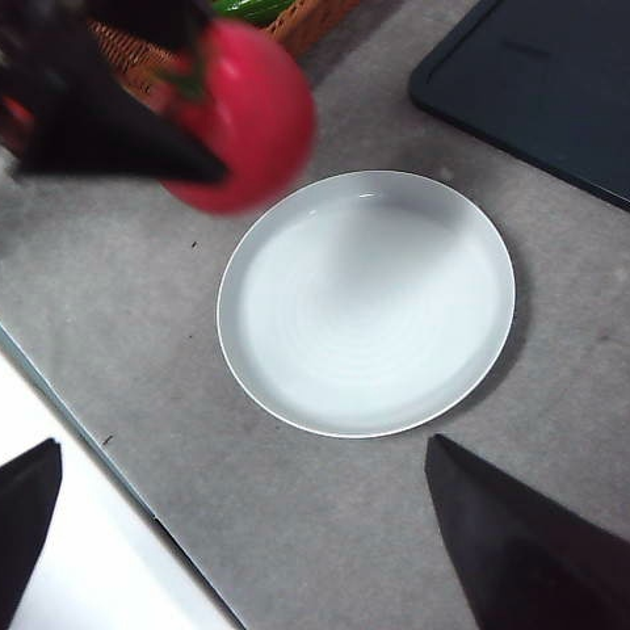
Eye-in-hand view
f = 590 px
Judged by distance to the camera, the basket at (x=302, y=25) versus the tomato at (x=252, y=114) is farther.
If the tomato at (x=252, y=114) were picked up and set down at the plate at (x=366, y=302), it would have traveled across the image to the right.
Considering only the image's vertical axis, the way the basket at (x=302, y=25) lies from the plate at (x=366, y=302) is up.
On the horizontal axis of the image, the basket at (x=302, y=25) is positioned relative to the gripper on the right.
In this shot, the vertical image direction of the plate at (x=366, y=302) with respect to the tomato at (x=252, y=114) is down.
